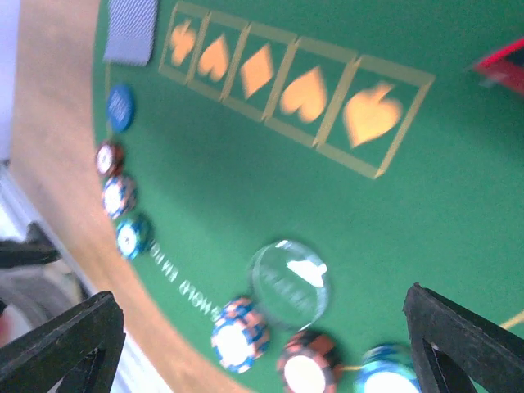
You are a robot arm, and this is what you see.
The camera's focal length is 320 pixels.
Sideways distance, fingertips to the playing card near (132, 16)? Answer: 129mm to the left.
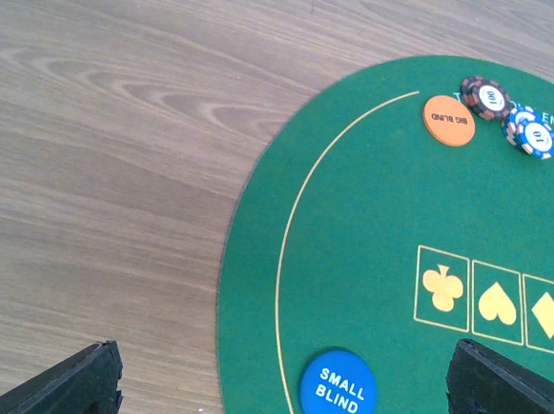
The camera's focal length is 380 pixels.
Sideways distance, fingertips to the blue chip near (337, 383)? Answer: 34mm to the right.
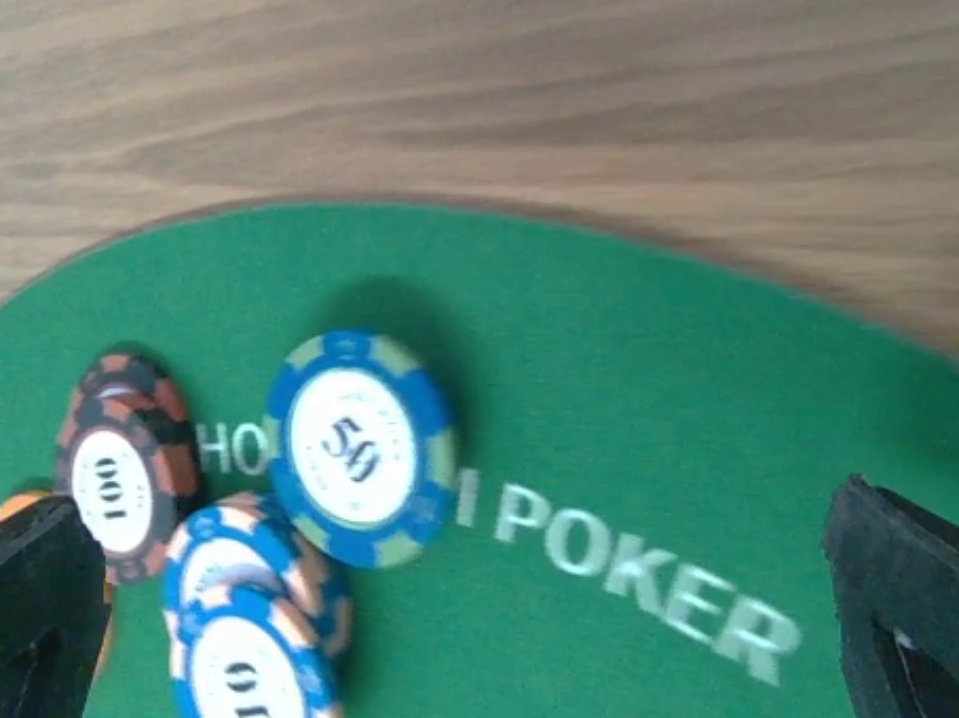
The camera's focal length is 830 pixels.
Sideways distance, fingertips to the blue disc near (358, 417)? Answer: 18mm to the left.
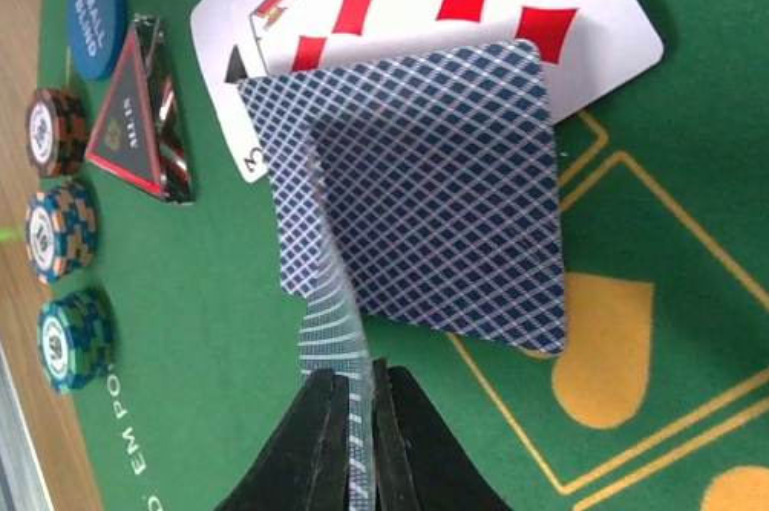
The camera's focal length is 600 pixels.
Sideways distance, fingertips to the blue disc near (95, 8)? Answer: 105mm to the left.
